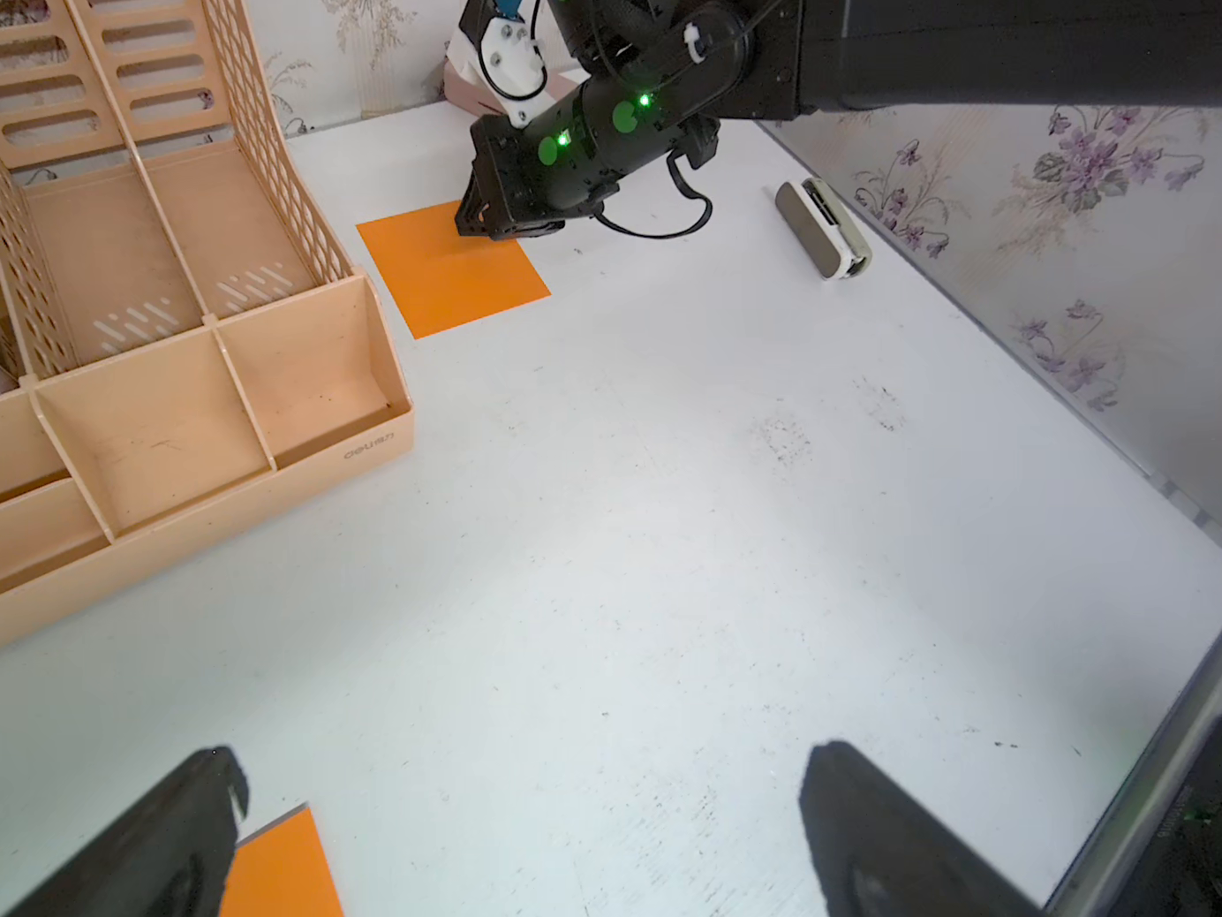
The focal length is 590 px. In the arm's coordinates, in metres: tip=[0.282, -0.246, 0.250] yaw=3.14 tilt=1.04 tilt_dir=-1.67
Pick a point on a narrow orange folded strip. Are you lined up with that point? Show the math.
Narrow orange folded strip: at (280, 899)
Going straight down, the gripper lands at: (446, 816)
Offset right in the image ≈ -0.073 m
Offset up in the image ≈ -0.030 m
Image right, in the arm's axes = (cos(yaw), sin(yaw)) = (cos(3.14), sin(3.14)) = (-1.000, 0.002)
Image up, in the arm's axes = (-sin(yaw), cos(yaw)) = (-0.002, -1.000)
Move = offset right · image right + offset up · image up = -0.073 · (-1.000, 0.002) + (-0.030) · (-0.002, -1.000) = (0.073, 0.030) m
New position = tip + move = (0.282, -0.246) + (0.073, 0.030) = (0.355, -0.216) m
Length of the move = √(0.073² + 0.030²) = 0.079 m
Lined up (within 0.02 m)? 0.079 ≥ 0.02, so no
